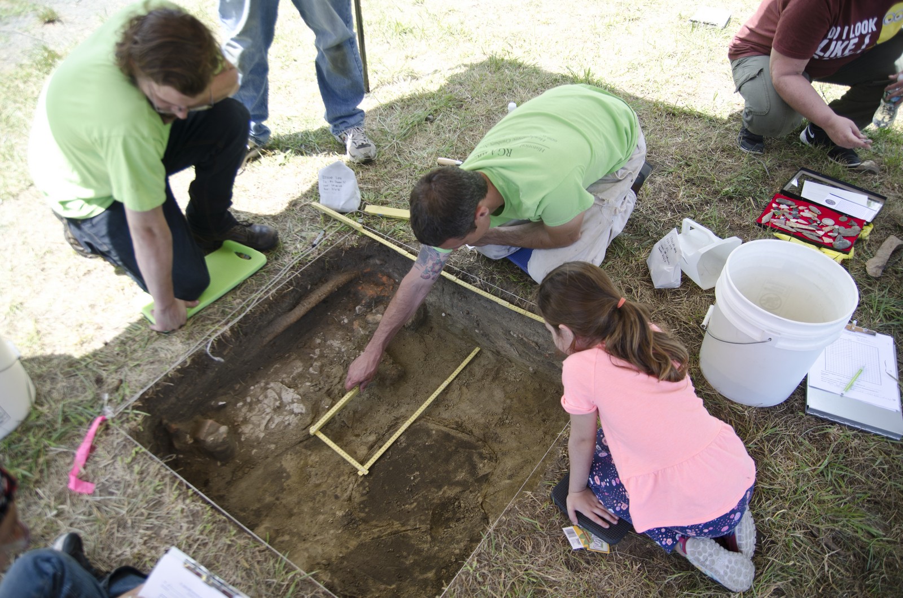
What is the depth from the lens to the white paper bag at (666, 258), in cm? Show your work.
Opposite edges: (673, 229), (674, 288)
Physical span across the view ~ 28.9 cm
Apparent span = sqrt((674 - 673)**2 + (288 - 229)**2) = 59 px
Focal length ~ 520 px
Depth = focal length * physical span / apparent span = 520 * 28.9 / 59 = 254.7 cm
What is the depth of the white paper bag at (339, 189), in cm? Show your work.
Opposite edges: (340, 160), (340, 212)
Physical span across the view ~ 28.7 cm
Apparent span = 212 - 160 = 52 px
Depth = focal length * physical span / apparent span = 520 * 28.7 / 52 = 287.0 cm
